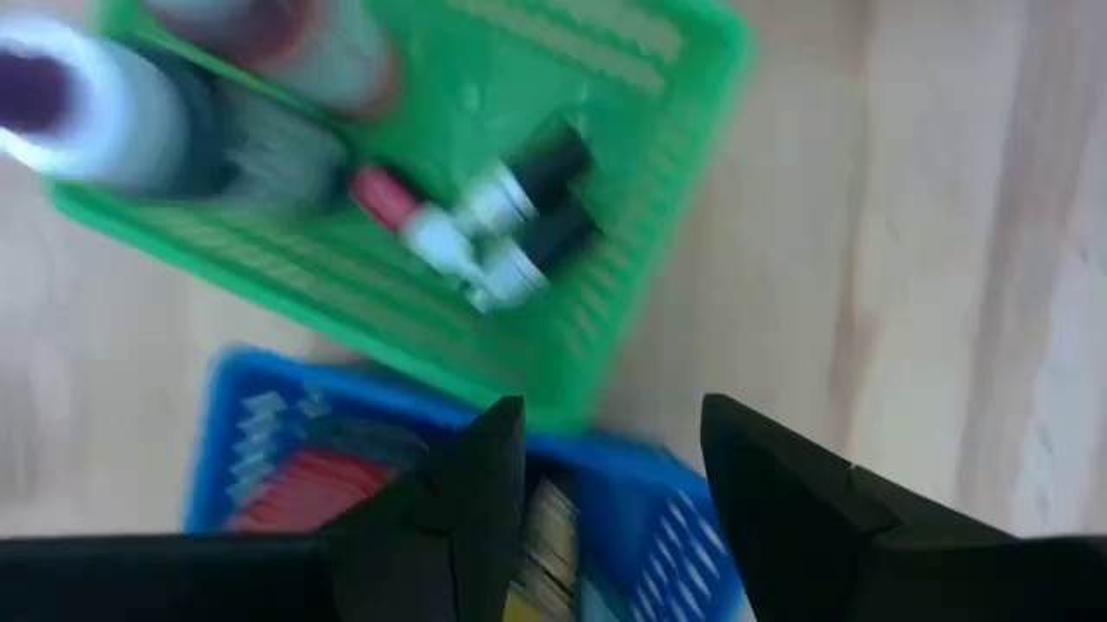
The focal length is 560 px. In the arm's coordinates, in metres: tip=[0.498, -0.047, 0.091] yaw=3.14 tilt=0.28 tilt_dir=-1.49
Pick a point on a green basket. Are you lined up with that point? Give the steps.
Green basket: at (571, 260)
Going straight down, the gripper lands at: (600, 376)
Offset right in the image ≈ -0.008 m
Offset up in the image ≈ 0.033 m
Image right, in the arm's axes = (cos(yaw), sin(yaw)) = (cos(3.14), sin(3.14)) = (-1.000, 0.002)
Image up, in the arm's axes = (-sin(yaw), cos(yaw)) = (-0.002, -1.000)
Move = offset right × image right + offset up × image up = -0.008 × (-1.000, 0.002) + 0.033 × (-0.002, -1.000) = (0.008, -0.033) m
Target = tip + move = (0.498, -0.047) + (0.008, -0.033) = (0.506, -0.080) m
Length of the move = √(0.008² + (-0.033)²) = 0.034 m
Lined up (within 0.02 m)? 0.034 ≥ 0.02, so no
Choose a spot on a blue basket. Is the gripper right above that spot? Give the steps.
Blue basket: at (260, 458)
Going straight down, the gripper lands at: (600, 376)
Offset right in the image ≈ -0.099 m
Offset up in the image ≈ -0.025 m
Image right, in the arm's axes = (cos(yaw), sin(yaw)) = (cos(3.14), sin(3.14)) = (-1.000, 0.002)
Image up, in the arm's axes = (-sin(yaw), cos(yaw)) = (-0.002, -1.000)
Move = offset right × image right + offset up × image up = -0.099 × (-1.000, 0.002) + (-0.025) × (-0.002, -1.000) = (0.099, 0.025) m
Target = tip + move = (0.498, -0.047) + (0.099, 0.025) = (0.597, -0.022) m
Length of the move = √(0.099² + 0.025²) = 0.102 m
Lined up (within 0.02 m)? 0.102 ≥ 0.02, so no
